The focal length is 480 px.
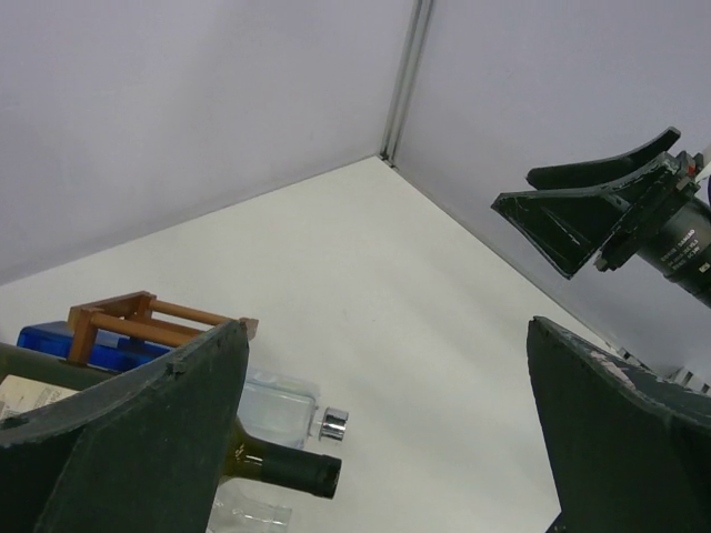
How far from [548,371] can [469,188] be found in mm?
888

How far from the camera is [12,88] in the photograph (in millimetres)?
572

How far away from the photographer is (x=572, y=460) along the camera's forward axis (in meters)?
0.107

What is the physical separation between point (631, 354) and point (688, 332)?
0.377 feet

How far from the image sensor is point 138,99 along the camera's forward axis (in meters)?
0.670

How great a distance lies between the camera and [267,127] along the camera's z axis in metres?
0.840

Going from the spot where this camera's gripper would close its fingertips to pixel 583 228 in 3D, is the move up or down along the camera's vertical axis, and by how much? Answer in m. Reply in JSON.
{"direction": "up", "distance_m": 0.045}

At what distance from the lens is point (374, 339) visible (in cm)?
72.3

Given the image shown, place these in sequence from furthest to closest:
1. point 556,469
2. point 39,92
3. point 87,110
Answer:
point 87,110 → point 39,92 → point 556,469

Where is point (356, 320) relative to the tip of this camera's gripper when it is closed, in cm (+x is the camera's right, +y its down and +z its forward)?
(-0.7, 6.4, 59.3)

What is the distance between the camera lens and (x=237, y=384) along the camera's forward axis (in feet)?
0.460

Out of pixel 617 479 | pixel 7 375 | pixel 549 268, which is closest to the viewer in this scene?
pixel 617 479

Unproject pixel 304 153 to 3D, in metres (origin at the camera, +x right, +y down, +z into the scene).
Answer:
(-0.096, -0.218, 0.941)

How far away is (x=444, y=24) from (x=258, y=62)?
0.357 m

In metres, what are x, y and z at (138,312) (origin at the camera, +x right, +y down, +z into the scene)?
(-0.223, 0.048, 0.513)

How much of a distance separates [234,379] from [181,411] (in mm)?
34

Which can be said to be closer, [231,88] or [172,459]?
[172,459]

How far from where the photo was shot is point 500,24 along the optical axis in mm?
783

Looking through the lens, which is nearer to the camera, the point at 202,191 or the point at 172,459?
the point at 172,459

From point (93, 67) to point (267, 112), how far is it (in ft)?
0.899

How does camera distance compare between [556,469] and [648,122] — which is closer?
[556,469]

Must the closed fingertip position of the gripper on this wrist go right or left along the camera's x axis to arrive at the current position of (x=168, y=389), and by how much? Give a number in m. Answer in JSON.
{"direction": "left", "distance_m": 0.047}

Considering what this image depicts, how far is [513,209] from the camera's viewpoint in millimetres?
348

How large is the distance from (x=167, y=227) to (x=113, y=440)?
804 millimetres

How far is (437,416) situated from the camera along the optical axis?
64.9 cm

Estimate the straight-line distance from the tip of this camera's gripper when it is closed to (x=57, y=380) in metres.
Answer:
0.302

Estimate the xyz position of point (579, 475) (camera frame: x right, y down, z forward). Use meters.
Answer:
(0.050, 0.047, 0.103)
